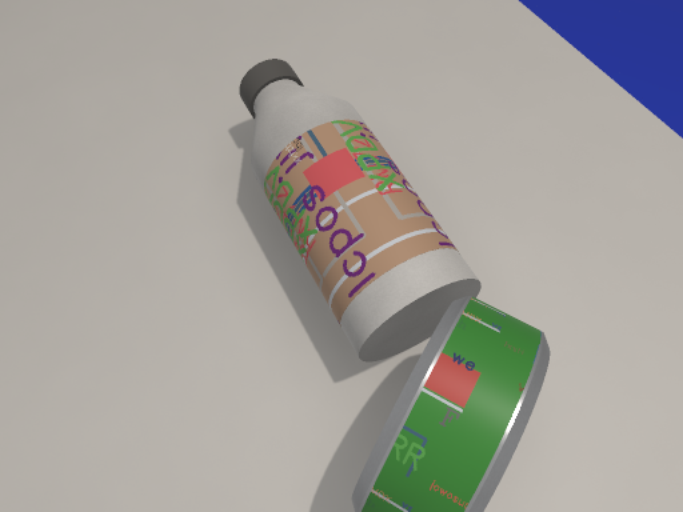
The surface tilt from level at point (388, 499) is 58 deg.
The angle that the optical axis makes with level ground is 61 deg.
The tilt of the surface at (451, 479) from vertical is 54 deg.
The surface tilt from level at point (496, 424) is 8 deg.
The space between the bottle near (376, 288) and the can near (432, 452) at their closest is 0.5 centimetres.
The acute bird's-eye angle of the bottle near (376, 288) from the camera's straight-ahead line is 28 deg.
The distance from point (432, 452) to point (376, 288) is 7.0 centimetres.
